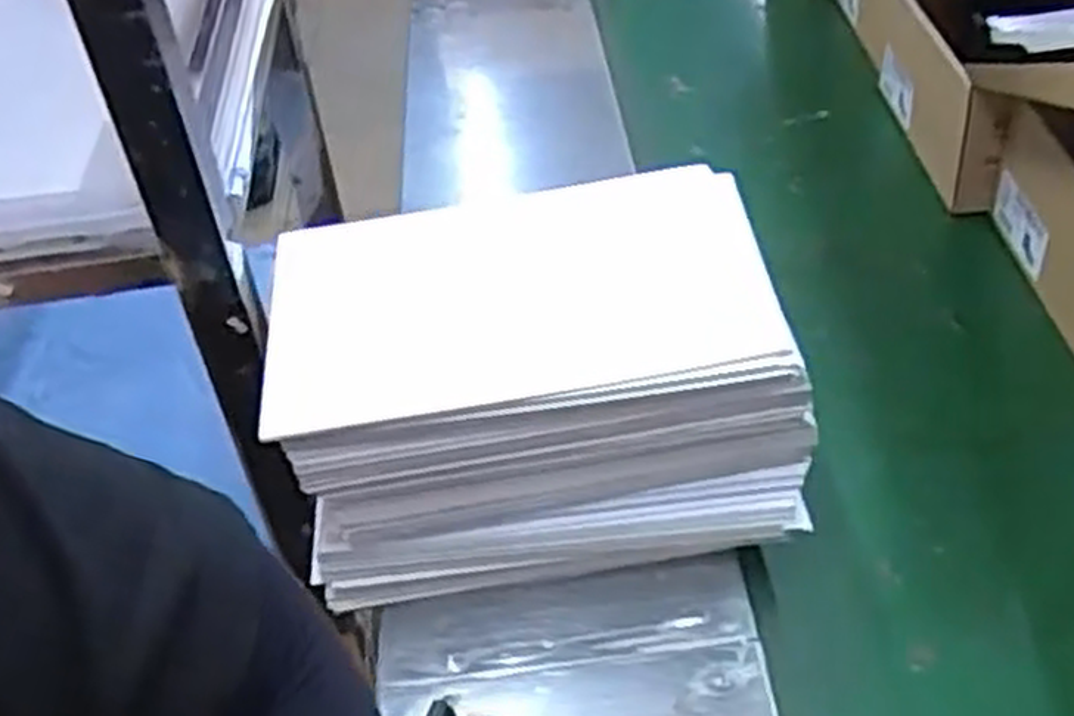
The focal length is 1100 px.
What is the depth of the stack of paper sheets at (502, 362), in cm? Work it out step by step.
Edge pixels: (258, 436), (799, 344)
Real size ≈ 36.6 cm
Size in pixels = √((799 - 258)² + (436 - 344)²) = 549 px
Depth = focal length × real size / size in pixels = 1100 × 36.6 / 549 = 73.3 cm
